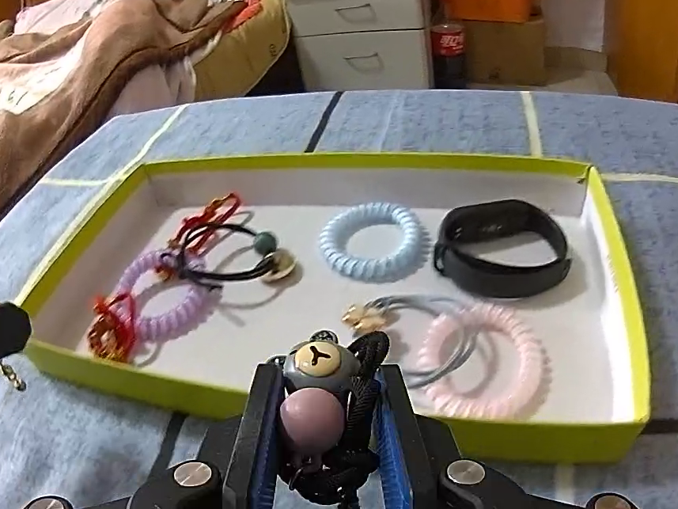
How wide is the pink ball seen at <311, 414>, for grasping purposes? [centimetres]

1.4 cm

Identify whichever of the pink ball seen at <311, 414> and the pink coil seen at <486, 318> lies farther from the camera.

the pink coil

